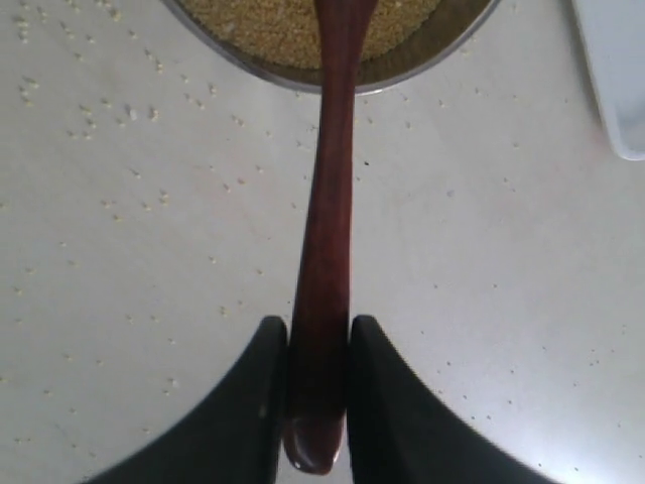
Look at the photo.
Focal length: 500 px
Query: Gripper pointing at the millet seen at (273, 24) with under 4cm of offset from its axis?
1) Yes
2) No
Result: 2
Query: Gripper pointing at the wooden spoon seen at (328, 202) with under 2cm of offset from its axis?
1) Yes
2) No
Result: 2
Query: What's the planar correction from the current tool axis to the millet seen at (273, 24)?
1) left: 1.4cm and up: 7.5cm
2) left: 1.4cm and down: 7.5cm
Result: 1
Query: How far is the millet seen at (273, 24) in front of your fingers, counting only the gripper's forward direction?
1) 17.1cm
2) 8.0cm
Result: 2
